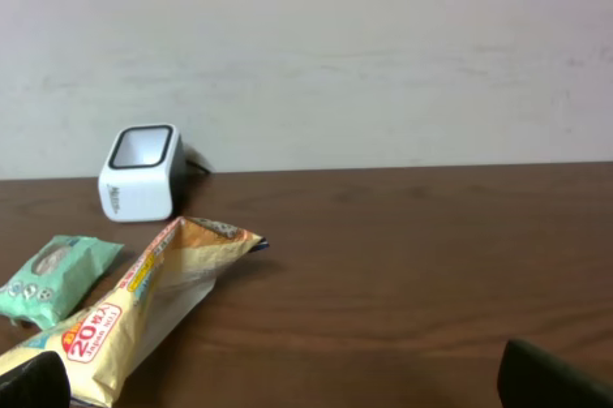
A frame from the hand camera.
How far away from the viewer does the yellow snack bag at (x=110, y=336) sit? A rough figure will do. about 10 in
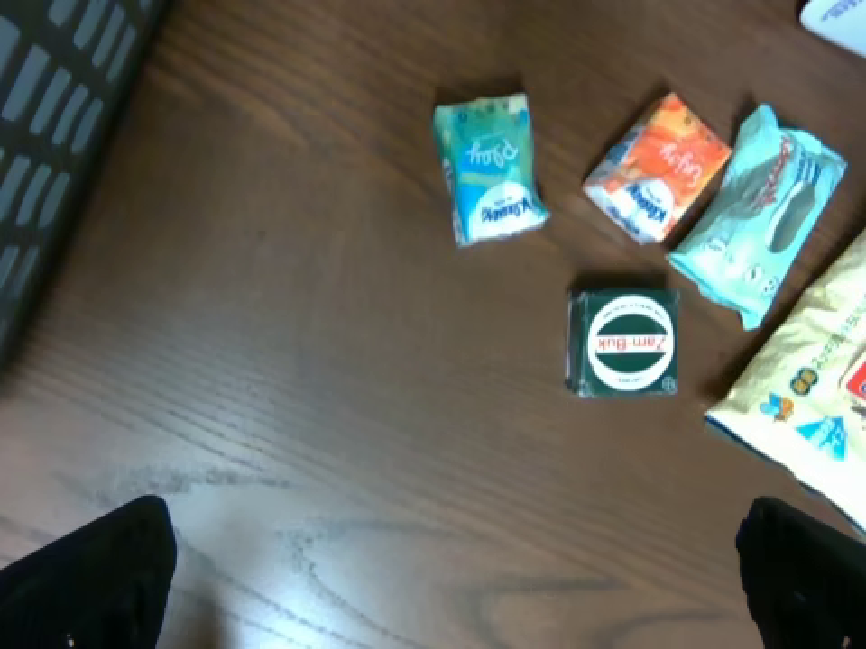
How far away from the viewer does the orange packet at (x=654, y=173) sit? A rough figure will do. about 13 in
